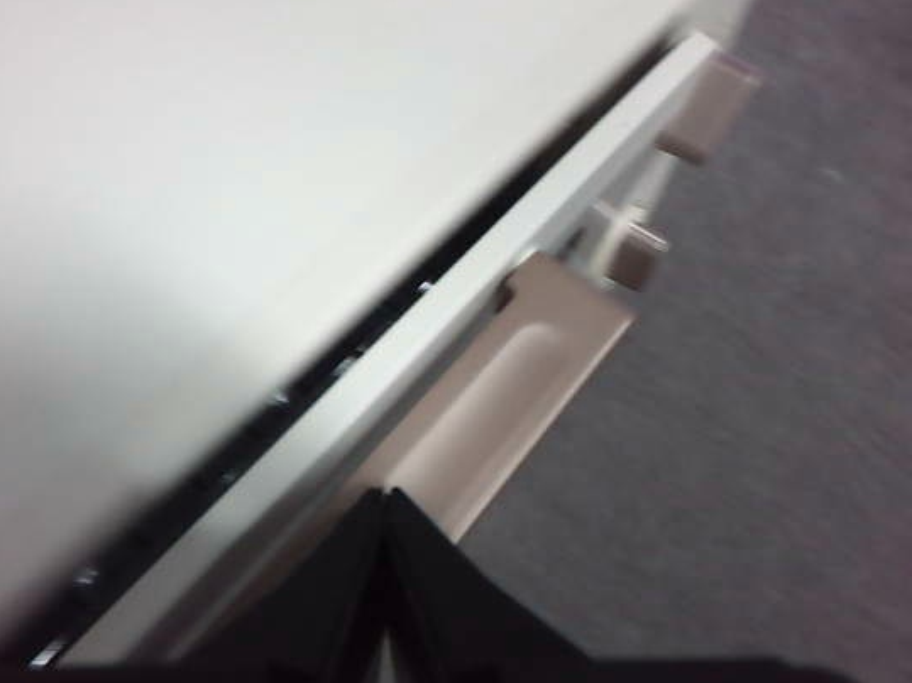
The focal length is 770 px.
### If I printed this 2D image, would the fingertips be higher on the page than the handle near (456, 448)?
No.

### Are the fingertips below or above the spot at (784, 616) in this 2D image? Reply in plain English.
The fingertips appear above the spot at (784, 616) in the 2D image.

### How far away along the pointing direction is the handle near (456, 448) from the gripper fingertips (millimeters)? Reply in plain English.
Along where the gripper points, the separation between its tips and the handle near (456, 448) is 16 mm.

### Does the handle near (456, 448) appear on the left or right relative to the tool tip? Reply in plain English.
With the gripper as reference, the handle near (456, 448) sits to the right.

